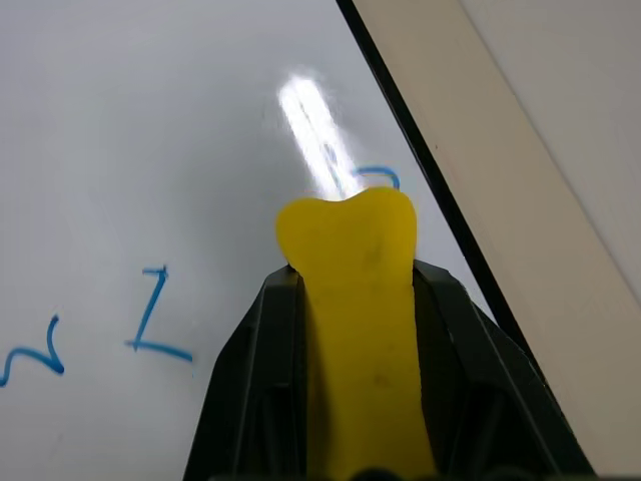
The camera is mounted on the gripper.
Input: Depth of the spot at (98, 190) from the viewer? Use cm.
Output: about 12.9 cm
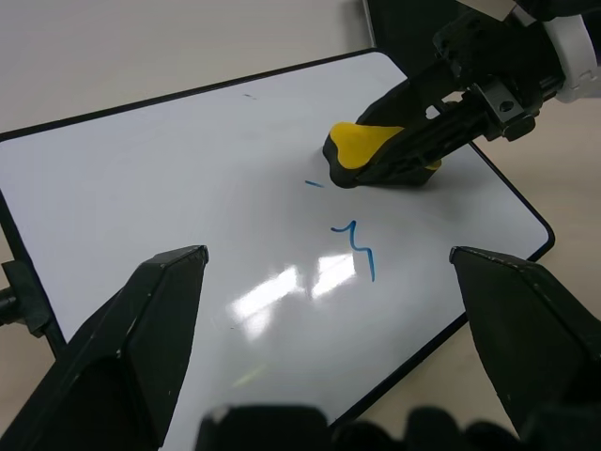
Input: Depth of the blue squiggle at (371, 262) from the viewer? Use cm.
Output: about 19.0 cm
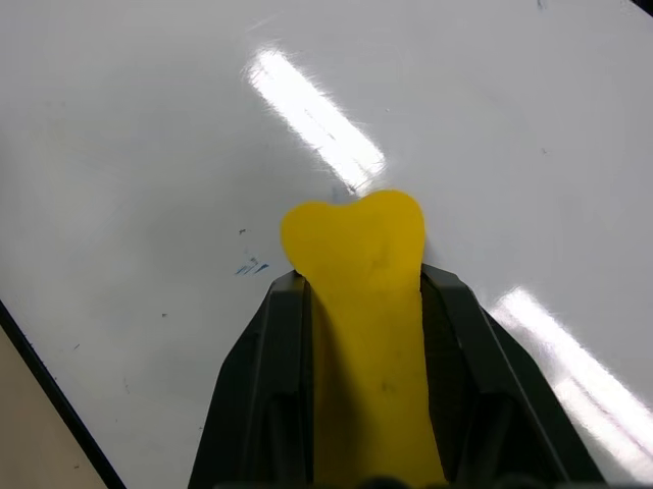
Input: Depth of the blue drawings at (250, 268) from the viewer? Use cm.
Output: about 11.4 cm
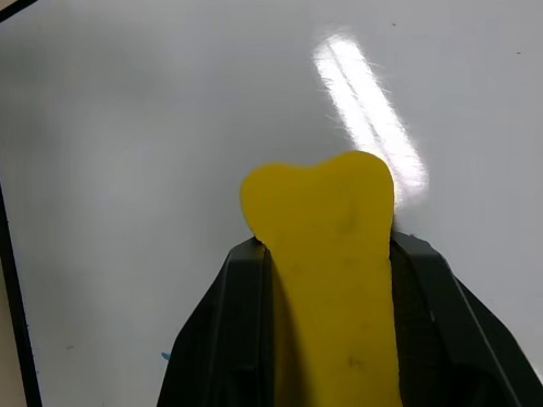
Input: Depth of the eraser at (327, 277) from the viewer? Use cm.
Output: about 8.6 cm
